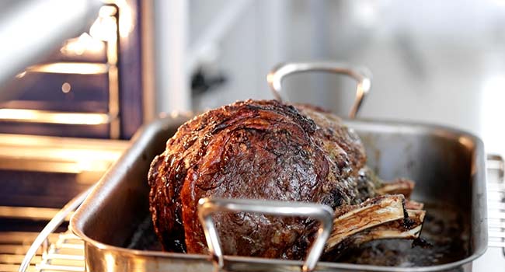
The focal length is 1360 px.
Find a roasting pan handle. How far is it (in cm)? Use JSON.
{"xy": [325, 68], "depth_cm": 158.7}
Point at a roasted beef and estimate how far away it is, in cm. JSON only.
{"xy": [271, 172], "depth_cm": 126.7}
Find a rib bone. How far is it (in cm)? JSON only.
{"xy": [382, 232], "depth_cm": 127.6}
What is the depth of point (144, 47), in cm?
183.6
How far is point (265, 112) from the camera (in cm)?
131.7
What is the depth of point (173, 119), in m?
1.55
